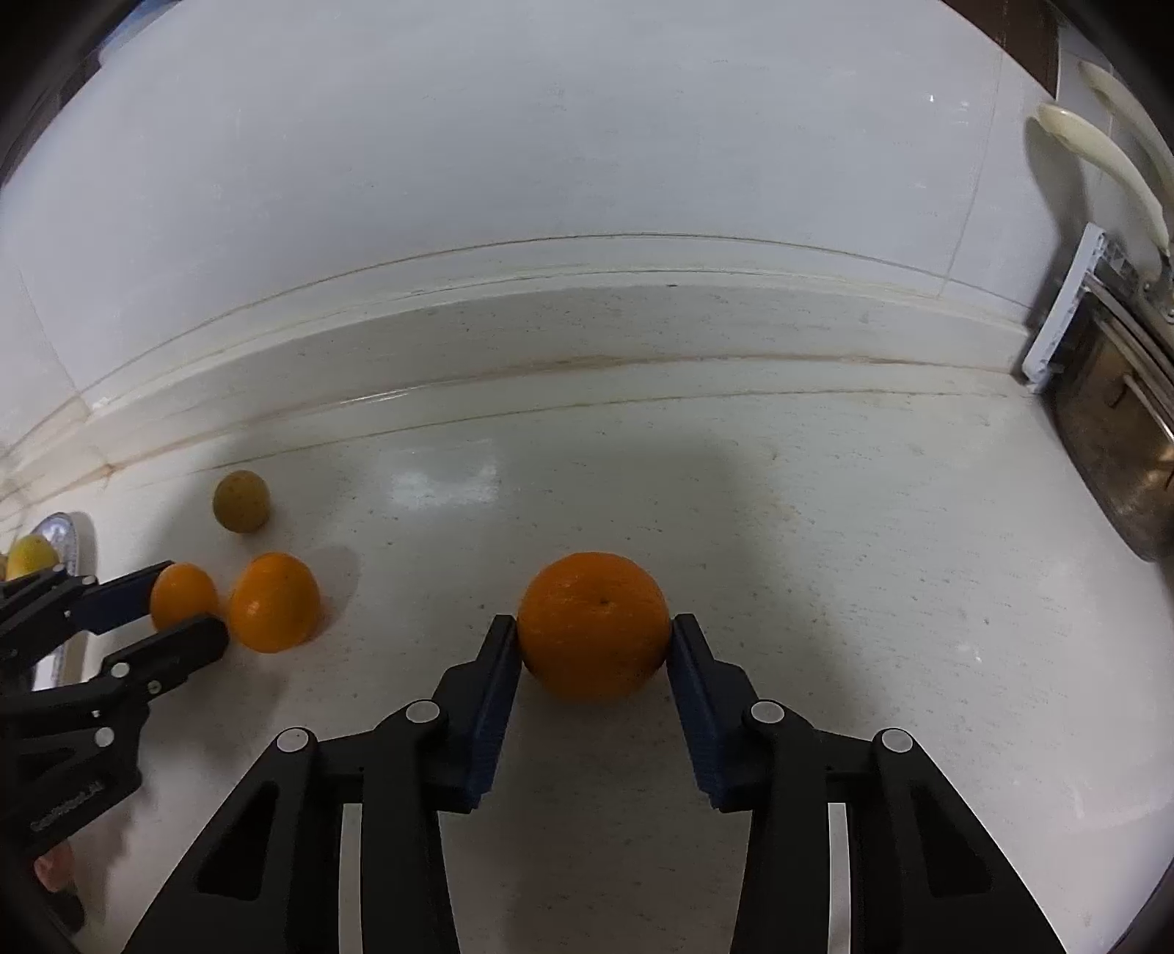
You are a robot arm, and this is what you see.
A gripper closing on the round orange needs an opening of about 1.5 inches.
